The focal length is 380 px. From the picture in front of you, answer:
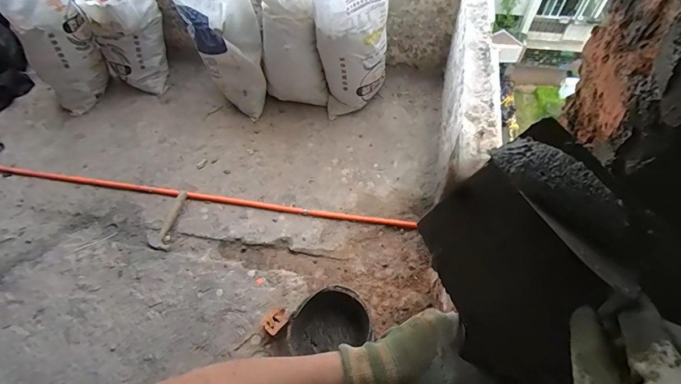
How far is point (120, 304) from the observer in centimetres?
141.4

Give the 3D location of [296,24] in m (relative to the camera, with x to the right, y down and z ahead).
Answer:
(-0.198, -0.758, 1.723)

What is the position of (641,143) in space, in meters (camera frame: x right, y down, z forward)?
(0.304, -0.049, 0.386)

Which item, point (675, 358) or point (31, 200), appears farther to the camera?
point (31, 200)

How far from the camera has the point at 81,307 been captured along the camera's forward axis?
4.615ft

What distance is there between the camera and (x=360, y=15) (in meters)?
1.58

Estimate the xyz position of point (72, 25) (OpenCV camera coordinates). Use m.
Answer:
(-1.202, -0.744, 1.707)

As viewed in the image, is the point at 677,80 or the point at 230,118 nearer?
the point at 677,80

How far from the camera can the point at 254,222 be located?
1651 millimetres

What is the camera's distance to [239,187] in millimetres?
1744

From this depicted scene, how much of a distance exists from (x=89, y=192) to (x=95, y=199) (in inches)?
2.01

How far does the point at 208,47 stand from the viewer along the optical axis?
172.6cm

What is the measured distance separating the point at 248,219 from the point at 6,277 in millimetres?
927

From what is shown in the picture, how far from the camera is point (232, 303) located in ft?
4.66

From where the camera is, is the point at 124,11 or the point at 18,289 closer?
the point at 18,289

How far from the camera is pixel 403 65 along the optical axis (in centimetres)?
206.2

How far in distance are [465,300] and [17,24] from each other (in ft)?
7.03

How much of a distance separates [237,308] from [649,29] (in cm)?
137.6

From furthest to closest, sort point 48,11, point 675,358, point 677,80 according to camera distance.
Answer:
point 48,11 > point 677,80 > point 675,358

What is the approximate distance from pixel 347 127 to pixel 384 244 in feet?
2.15

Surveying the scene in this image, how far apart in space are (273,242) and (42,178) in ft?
3.69

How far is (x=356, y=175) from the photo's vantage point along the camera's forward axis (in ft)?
5.85

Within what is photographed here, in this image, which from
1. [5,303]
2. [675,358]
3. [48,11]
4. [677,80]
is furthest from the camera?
[48,11]
